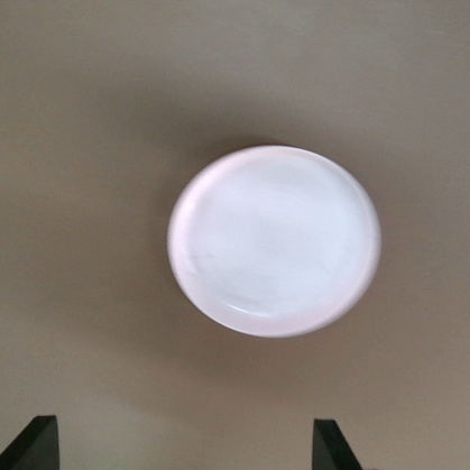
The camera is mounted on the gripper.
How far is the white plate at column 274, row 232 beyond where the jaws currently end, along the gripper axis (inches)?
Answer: 9.8 in
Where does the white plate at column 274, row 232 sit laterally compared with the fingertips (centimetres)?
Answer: right by 6.5 cm
